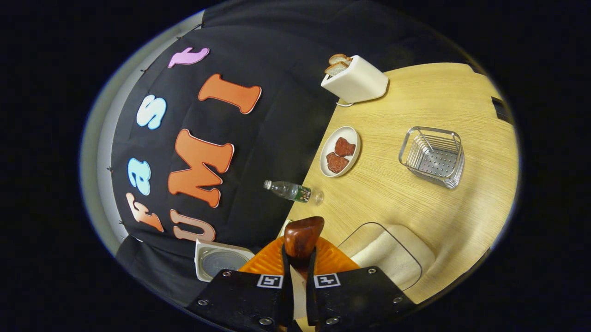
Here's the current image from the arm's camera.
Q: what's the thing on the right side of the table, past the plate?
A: it's a metal wire basket.
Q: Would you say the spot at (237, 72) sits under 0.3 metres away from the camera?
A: No.
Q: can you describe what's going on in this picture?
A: it's a fisheye view from a gripper with orange fingers, which is holding something reddish-brown over the edge of a table. on the table there's a wire basket, a plate with dark red pieces on it, and a white toaster with bread sticking out. a black cloth with colorful letters on it covers the left side.
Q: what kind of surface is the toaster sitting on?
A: a light wooden table
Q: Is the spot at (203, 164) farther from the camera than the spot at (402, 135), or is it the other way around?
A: The spot at (203, 164).
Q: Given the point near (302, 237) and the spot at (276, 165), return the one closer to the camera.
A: The point near (302, 237).
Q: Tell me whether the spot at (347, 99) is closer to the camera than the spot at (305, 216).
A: Yes.
